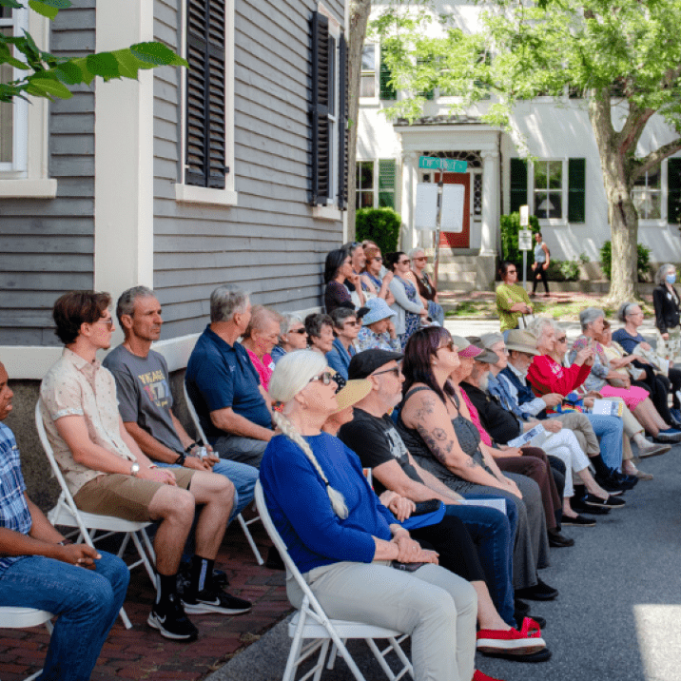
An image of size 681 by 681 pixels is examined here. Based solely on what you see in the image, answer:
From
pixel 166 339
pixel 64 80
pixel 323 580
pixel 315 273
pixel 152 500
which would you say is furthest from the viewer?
pixel 315 273

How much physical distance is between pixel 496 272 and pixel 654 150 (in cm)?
546

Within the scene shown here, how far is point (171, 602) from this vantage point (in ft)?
16.4

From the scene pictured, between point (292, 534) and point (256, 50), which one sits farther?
point (256, 50)

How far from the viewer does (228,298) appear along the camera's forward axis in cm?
660

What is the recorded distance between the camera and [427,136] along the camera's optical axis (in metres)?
30.8

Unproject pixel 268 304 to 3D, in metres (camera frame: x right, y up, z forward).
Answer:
(-0.70, 0.35, 10.11)

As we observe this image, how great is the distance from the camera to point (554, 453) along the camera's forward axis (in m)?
7.85

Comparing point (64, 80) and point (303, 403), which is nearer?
point (64, 80)

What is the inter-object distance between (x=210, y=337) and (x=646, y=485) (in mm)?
4483

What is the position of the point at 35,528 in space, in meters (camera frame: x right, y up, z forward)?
(-1.28, -0.79, 4.32)

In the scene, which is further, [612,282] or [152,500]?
[612,282]

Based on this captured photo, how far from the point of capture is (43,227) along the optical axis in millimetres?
6827

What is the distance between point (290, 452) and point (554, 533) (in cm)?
366

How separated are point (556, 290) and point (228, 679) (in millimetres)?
25540

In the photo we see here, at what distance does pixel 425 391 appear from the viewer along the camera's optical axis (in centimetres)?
579

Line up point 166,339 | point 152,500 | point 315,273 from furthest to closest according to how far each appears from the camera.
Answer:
point 315,273
point 166,339
point 152,500

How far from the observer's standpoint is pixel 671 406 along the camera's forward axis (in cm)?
1209

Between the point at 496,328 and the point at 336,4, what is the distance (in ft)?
31.4

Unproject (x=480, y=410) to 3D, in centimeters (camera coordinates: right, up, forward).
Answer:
(101, -50, 742)

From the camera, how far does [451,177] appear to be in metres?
31.4

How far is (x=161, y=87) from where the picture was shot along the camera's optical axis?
7.22 meters

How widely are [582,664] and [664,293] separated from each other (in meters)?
9.25
